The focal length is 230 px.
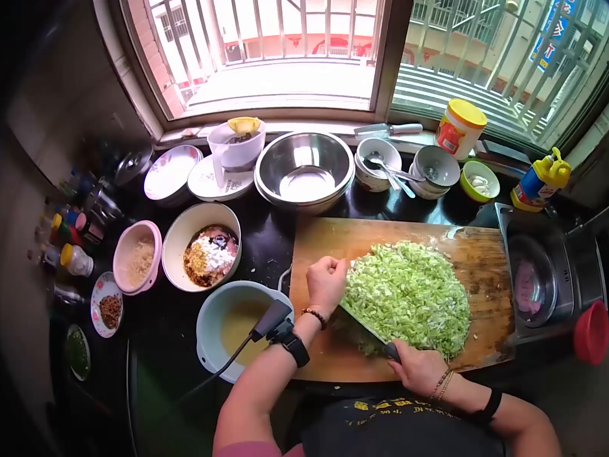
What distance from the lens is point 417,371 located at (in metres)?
0.28

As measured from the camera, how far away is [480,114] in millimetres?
400

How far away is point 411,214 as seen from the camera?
64.2cm

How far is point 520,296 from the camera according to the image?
1.699ft

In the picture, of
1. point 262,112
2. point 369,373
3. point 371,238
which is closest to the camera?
point 369,373

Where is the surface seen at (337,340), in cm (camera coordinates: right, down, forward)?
(6.1, 22.1, 41.8)

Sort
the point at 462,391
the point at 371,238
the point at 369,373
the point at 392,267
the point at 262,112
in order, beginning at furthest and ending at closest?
1. the point at 262,112
2. the point at 371,238
3. the point at 392,267
4. the point at 369,373
5. the point at 462,391

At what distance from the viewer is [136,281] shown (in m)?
0.47

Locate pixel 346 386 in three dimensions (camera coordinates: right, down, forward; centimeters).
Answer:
(7.2, 31.3, 38.1)

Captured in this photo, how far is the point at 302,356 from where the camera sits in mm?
295

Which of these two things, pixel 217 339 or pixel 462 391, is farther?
pixel 217 339

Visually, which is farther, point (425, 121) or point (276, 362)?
point (425, 121)

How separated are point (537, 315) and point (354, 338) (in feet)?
2.33

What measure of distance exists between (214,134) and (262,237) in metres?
0.29

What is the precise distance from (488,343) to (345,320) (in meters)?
0.35

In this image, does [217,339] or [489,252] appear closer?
[217,339]

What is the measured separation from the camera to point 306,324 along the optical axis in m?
0.32

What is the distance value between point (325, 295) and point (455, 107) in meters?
0.51

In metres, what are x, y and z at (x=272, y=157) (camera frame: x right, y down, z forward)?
(-0.076, -0.160, 0.507)

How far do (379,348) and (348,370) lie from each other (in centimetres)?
7.7

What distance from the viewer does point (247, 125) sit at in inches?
21.81

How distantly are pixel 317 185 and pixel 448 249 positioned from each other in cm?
35.3

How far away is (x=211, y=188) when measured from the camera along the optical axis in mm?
534
